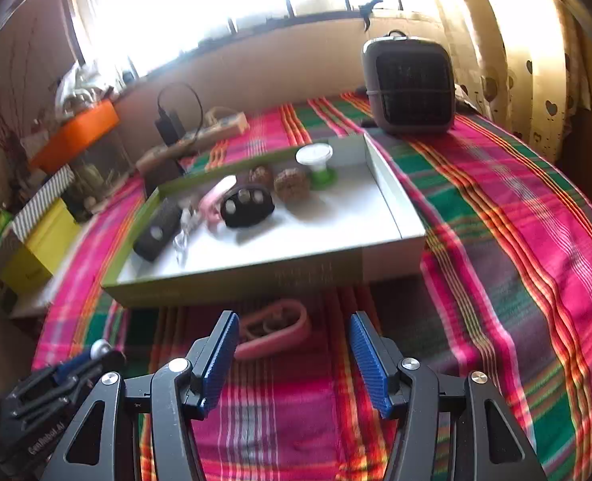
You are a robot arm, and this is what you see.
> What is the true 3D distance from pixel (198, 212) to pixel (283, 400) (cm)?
19.6
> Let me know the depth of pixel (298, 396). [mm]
109
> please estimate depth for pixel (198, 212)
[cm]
23.9
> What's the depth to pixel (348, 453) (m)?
0.082
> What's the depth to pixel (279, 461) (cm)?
8.5
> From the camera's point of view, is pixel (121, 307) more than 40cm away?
Nope
